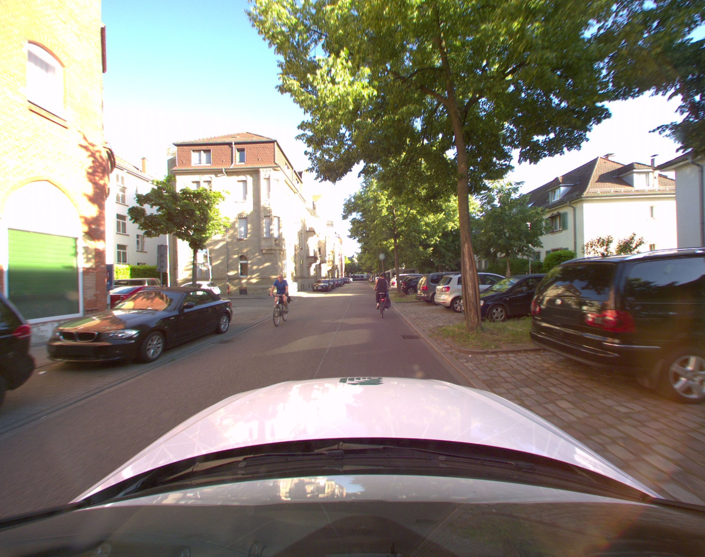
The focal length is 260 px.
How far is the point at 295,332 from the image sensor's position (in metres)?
7.60

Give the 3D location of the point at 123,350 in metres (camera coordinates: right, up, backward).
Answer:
(-4.38, -1.37, -4.94)

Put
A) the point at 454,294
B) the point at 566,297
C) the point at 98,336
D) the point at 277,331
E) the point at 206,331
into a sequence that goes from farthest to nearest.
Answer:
1. the point at 454,294
2. the point at 277,331
3. the point at 206,331
4. the point at 98,336
5. the point at 566,297

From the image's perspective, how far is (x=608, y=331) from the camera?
3.13 meters

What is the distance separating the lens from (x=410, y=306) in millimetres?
13193

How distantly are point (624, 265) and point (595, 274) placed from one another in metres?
0.28

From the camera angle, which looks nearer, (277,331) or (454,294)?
(277,331)

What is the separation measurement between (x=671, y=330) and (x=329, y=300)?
1563 cm

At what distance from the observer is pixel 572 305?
3.68 m

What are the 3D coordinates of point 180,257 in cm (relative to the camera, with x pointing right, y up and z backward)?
(-1672, 181, -2494)

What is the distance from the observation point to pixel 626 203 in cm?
1880

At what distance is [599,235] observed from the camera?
1882 cm

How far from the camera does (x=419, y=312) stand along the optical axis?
11026mm

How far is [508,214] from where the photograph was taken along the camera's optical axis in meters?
16.1

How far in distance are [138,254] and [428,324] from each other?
38.9 m

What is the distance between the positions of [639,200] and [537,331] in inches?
921

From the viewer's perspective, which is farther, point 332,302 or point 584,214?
point 584,214

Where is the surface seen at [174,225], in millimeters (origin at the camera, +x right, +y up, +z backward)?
(-9068, 2534, -13053)

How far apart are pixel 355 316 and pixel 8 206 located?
31.0 feet

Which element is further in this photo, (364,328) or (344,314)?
(344,314)

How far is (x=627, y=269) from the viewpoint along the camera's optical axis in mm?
3285

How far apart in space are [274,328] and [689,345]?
8.55 m

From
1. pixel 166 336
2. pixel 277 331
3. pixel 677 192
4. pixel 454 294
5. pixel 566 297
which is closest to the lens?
pixel 566 297
